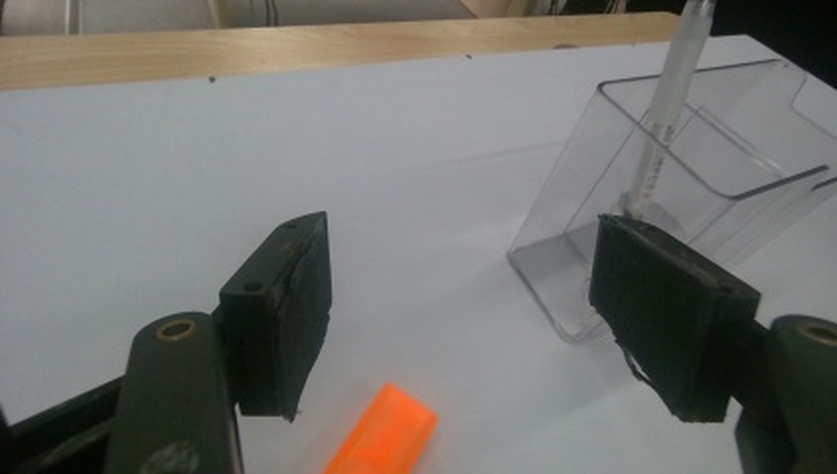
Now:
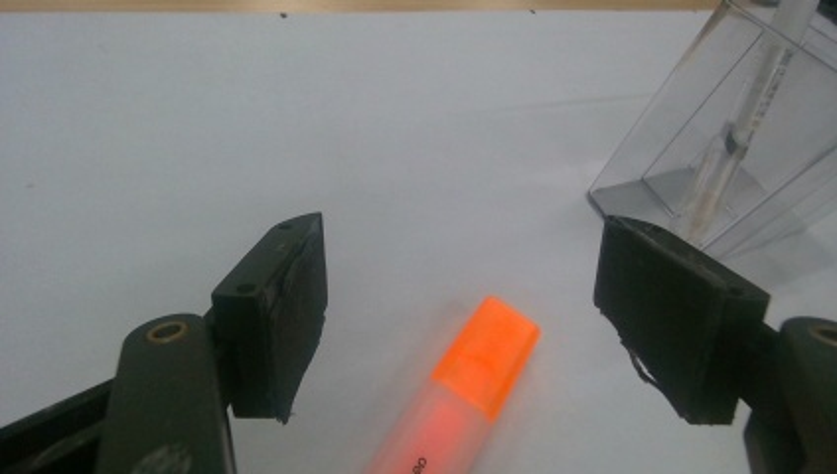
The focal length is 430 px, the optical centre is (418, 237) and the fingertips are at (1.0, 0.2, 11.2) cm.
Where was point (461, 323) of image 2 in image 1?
[362, 410]
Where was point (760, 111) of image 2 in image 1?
[649, 184]
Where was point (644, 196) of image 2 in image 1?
[566, 252]
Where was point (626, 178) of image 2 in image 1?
[548, 233]
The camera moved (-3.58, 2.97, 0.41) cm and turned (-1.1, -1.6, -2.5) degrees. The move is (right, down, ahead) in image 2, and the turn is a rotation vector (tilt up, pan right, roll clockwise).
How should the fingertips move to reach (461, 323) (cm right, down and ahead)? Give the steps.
Same point in image 1: (362, 410)
Lens distortion: small
Without the rotation = (362, 410) rotated by (1.1, 1.6, 2.5) degrees = (367, 398)
Disparity in x = 367 - 461 = -94 px
Pixels from centre = 367 - 418 = -51 px
Depth = (focal length * move right - pixels from centre * move ahead) / disparity = (430 * (-3.58) - (-51) * 0.41) / (-94) = (-1539.4 - (-20.91)) / (-94) = -1518.49 / (-94) = 16.2 cm
Right of the camera = (x - centre x) * depth / focal length = (461 - 418) * 16.2 / 430 = 1.6 cm
Down from the camera = (y - centre y) * depth / focal length = (323 - 237) * 16.2 / 430 = 3.2 cm
From the fingertips = (right, down, depth) - fingertips = (1.6, 3.2, 16.2) - (1.0, 0.2, 11.2) = (0.6, 3.0, 5.0) cm
Between the fingers? no
